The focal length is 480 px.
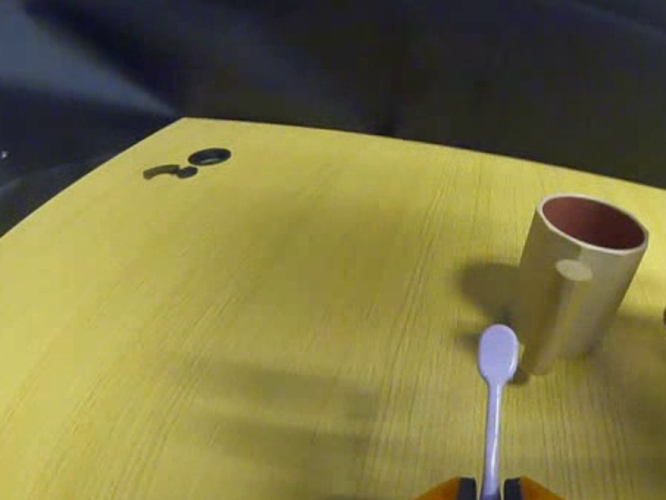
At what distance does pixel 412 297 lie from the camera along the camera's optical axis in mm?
337

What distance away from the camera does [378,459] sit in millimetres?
225

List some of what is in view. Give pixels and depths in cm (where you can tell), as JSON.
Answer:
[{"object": "white toothbrush", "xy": [496, 402]}, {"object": "beige cup", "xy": [579, 283], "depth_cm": 21.7}, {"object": "yellow wooden desktop", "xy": [175, 372], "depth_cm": 27.9}]

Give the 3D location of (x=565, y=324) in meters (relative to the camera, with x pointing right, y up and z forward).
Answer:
(0.127, -0.047, 0.234)

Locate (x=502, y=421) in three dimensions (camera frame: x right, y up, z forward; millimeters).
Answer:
(92, -112, 240)

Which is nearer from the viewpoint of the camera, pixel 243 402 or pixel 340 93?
pixel 243 402

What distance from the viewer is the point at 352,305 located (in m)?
0.330

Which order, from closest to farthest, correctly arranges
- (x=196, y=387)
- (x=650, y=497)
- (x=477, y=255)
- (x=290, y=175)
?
(x=650, y=497), (x=196, y=387), (x=477, y=255), (x=290, y=175)

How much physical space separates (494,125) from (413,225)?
223 millimetres

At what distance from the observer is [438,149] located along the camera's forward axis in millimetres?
568

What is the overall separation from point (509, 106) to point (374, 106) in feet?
0.542

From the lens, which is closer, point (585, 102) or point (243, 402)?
point (243, 402)

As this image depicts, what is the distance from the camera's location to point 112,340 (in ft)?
0.991

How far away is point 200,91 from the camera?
60.6 centimetres

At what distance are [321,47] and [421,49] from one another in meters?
0.118

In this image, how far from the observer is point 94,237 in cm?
40.9

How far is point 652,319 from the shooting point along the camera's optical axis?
306 millimetres

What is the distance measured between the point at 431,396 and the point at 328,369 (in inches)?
2.57
